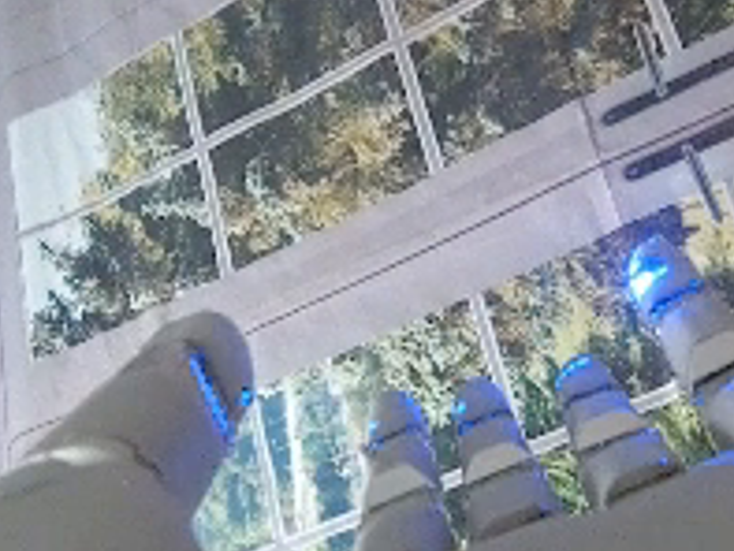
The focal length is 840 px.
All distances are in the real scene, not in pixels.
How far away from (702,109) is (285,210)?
1.105 feet

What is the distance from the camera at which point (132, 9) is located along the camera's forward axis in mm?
836

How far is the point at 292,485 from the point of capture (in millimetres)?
639

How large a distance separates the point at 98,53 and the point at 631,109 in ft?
1.671

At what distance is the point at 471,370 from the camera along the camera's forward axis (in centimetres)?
60.1

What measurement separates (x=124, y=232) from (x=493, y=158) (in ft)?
1.107

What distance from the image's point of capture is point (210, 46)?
0.784 metres

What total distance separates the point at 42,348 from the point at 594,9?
534 mm

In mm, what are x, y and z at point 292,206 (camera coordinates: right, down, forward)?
(-55, -50, 703)

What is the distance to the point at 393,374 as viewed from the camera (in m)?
0.627

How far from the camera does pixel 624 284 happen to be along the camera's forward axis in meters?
0.567

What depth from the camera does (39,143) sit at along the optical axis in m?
0.844

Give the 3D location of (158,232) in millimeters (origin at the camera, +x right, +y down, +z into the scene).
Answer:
(-172, -32, 755)

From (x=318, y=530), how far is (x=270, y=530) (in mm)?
40

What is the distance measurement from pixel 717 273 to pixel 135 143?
0.517 m

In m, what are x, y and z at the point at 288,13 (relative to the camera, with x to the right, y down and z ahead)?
(-0.061, -0.208, 0.753)

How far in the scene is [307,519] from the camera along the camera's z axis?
2.054 feet

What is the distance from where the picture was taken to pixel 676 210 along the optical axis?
0.563 metres
